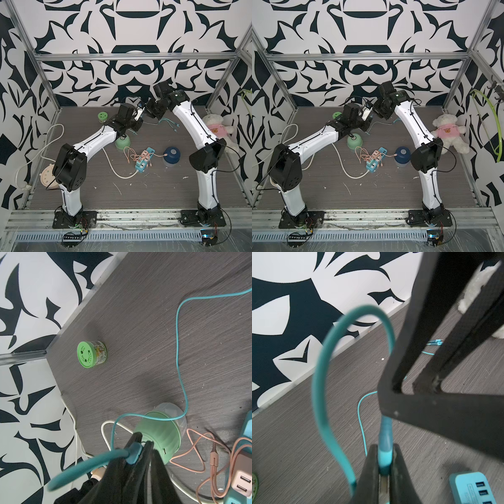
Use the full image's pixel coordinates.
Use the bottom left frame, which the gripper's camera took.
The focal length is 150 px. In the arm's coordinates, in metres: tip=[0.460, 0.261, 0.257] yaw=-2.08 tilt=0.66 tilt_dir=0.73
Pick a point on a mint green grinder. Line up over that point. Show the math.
Mint green grinder: at (158, 435)
Going straight down, the gripper lands at: (220, 371)
Gap right in the image ≈ -0.065 m
Gap up in the image ≈ -0.091 m
Image right, in the arm's axes = (cos(yaw), sin(yaw)) = (cos(-2.08), sin(-2.08)) = (-0.487, -0.873)
Image up, in the arm's axes = (-sin(yaw), cos(yaw)) = (0.873, -0.487)
Move = gap right × image right + gap up × image up = -0.065 × (-0.487, -0.873) + (-0.091) × (0.873, -0.487) = (-0.048, 0.101) m
Target = tip + move = (0.460, 0.261) + (-0.048, 0.101) = (0.412, 0.362) m
Distance to move = √((-0.048)² + 0.101²) = 0.112 m
Lined up before the move (within 0.02 m)? 0.112 ≥ 0.02, so no
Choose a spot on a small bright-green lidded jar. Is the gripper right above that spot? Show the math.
Small bright-green lidded jar: at (90, 353)
Going straight down, the gripper lands at: (220, 371)
Gap right in the image ≈ -0.299 m
Gap up in the image ≈ 0.010 m
Image right, in the arm's axes = (cos(yaw), sin(yaw)) = (cos(-2.08), sin(-2.08)) = (-0.487, -0.873)
Image up, in the arm's axes = (-sin(yaw), cos(yaw)) = (0.873, -0.487)
Move = gap right × image right + gap up × image up = -0.299 × (-0.487, -0.873) + 0.010 × (0.873, -0.487) = (0.154, 0.256) m
Target = tip + move = (0.460, 0.261) + (0.154, 0.256) = (0.614, 0.517) m
Distance to move = √(0.154² + 0.256²) = 0.299 m
Lined up (within 0.02 m)? 0.299 ≥ 0.02, so no
